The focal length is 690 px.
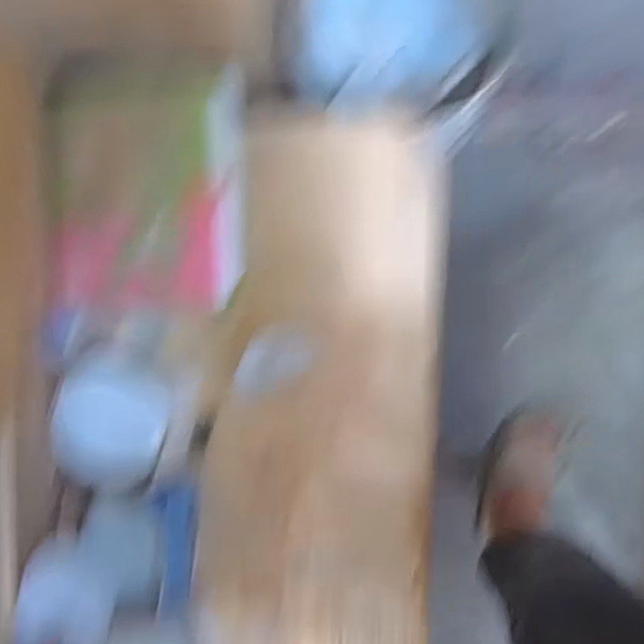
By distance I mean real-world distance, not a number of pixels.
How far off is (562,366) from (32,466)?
100.3cm

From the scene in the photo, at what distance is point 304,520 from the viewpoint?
0.88 m

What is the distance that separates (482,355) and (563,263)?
0.24 meters

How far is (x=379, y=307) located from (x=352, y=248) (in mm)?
79

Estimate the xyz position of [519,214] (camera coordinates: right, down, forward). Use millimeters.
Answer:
(385, -207, 1354)

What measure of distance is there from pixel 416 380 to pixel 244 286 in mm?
244

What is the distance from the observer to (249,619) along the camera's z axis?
882mm

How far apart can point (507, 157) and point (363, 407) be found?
70.0 centimetres

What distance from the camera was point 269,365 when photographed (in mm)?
864

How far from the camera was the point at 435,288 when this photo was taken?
0.86 meters

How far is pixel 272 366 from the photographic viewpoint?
865 millimetres

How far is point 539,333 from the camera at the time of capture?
1.36m

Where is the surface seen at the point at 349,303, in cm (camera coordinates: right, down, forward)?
(3.4, -2.2, 85.1)

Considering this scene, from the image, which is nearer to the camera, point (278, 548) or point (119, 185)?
point (119, 185)

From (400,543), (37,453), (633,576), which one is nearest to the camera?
(37,453)

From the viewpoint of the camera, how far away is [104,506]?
0.78 metres

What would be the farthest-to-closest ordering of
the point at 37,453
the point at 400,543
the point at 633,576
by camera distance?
1. the point at 633,576
2. the point at 400,543
3. the point at 37,453

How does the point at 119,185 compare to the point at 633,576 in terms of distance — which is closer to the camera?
the point at 119,185

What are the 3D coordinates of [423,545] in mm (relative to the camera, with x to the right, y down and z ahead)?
(130, 288, 869)

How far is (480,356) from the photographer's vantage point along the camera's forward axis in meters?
1.37

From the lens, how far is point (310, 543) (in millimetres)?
871

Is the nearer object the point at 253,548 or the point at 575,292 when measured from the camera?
the point at 253,548

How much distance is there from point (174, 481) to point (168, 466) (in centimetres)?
2.5
